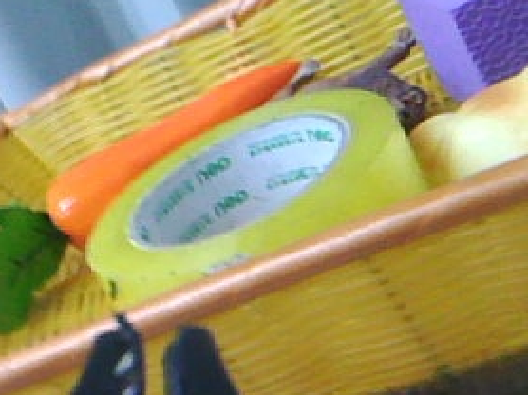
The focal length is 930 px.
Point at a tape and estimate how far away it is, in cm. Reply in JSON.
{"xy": [228, 175], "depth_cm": 35.0}
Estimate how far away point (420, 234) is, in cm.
20.1
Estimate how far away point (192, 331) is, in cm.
10.9
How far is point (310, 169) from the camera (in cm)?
34.1
